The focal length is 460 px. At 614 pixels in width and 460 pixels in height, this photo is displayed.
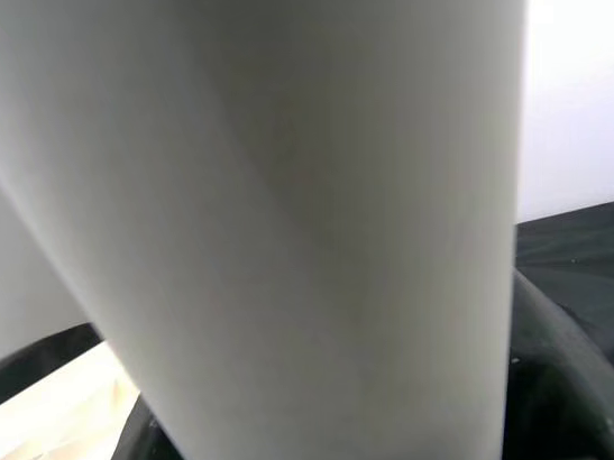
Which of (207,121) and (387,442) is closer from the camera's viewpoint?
(207,121)

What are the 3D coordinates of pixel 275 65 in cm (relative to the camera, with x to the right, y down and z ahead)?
(-0.3, -1.5, 4.2)

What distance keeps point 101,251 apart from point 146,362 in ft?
0.06

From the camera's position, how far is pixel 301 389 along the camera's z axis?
2.29 inches

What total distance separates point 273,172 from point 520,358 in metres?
0.05

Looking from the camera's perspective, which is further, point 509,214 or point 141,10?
point 509,214

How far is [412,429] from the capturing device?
63mm

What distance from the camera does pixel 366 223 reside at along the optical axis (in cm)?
4.9

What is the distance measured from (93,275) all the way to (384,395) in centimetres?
4.0

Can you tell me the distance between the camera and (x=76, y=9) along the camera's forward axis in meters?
0.04

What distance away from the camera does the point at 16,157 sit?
0.164 feet

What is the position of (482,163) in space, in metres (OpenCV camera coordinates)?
(0.020, -0.008, 0.052)

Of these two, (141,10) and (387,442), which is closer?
(141,10)

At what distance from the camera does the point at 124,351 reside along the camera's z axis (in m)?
0.06

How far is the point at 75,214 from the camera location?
0.05 meters

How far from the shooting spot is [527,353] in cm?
6.6

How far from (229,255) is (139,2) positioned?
25 millimetres

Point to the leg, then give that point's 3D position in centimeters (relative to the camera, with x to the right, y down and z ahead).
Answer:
(278,215), at (-0.3, -0.1, 4.8)
